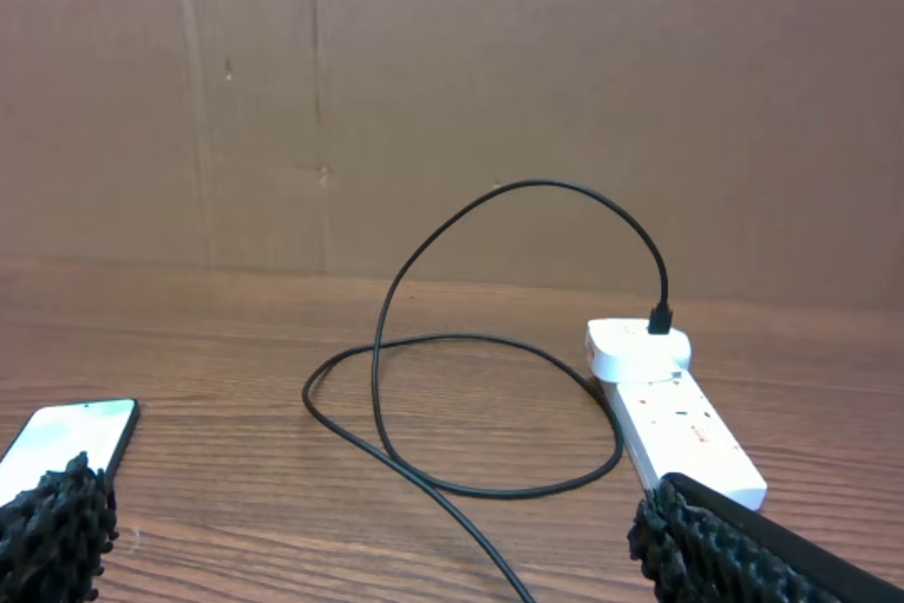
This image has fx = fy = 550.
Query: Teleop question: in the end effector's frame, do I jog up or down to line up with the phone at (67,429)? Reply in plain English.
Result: To aim directly at the phone at (67,429), the end effector must shift, in its own frame, down.
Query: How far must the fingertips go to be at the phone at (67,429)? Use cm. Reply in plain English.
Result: The gap from the gripper tips to the phone at (67,429) is around 37cm.
